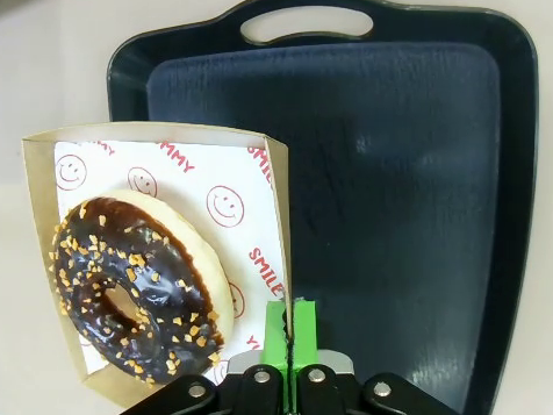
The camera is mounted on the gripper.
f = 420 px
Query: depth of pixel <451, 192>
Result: 26.3 cm
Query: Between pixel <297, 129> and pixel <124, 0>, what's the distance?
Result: 17.2 cm
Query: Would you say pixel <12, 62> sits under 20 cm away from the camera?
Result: No
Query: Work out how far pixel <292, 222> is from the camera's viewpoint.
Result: 29.7 cm
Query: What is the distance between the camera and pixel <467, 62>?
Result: 23.9 cm
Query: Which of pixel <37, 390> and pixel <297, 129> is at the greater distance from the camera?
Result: Pixel <37, 390>
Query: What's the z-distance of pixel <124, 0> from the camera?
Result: 28.7 cm
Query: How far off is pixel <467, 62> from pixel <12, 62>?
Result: 38.6 cm
